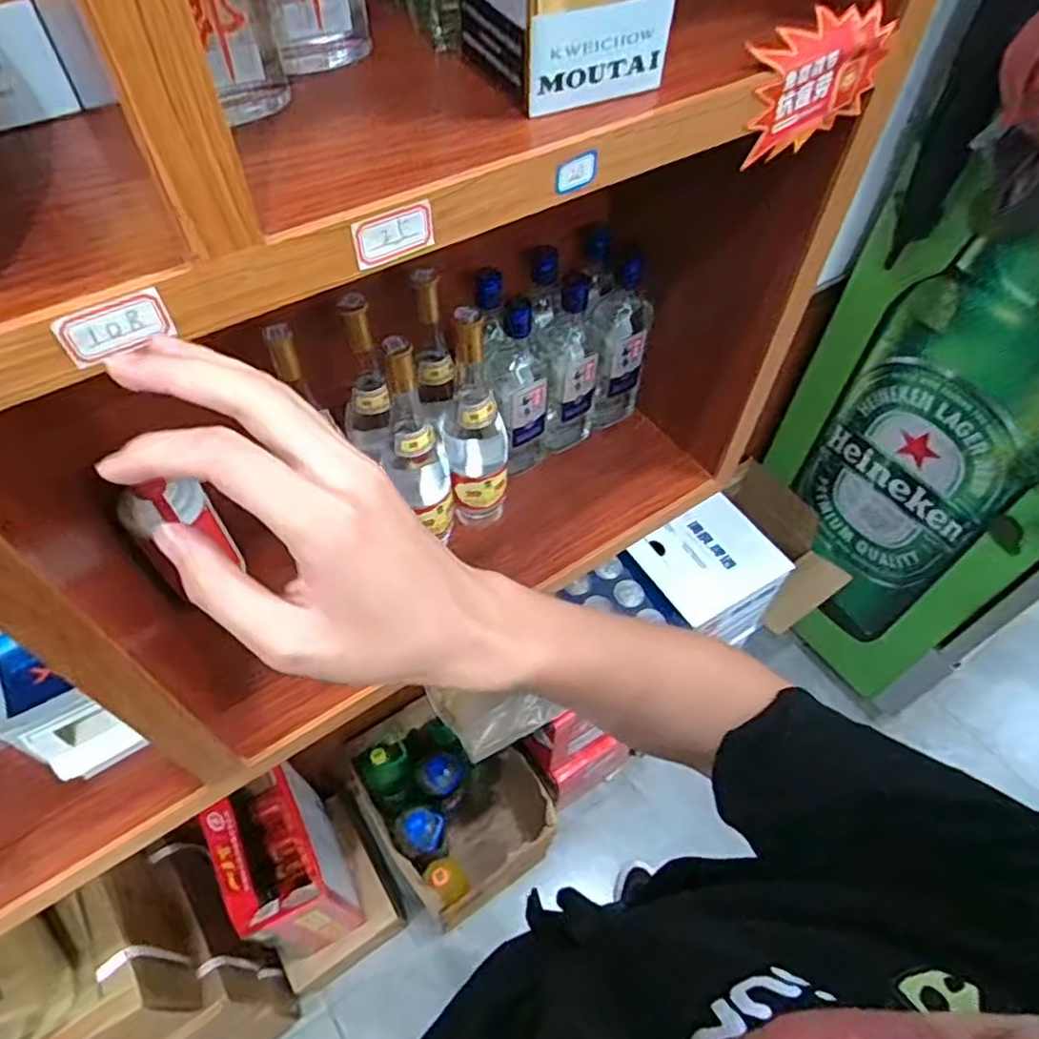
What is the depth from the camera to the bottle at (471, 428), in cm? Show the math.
Edge pixels: (455, 312), (492, 521)
Real size across the view ≈ 22.7 cm
Size in pixels = √((492 − 455)² + (521 − 312)²) = 212 px
Focal length ≈ 680 px
Distance from the camera = focal length × real size / size in pixels = 680 × 22.7 / 212 = 72.8 cm
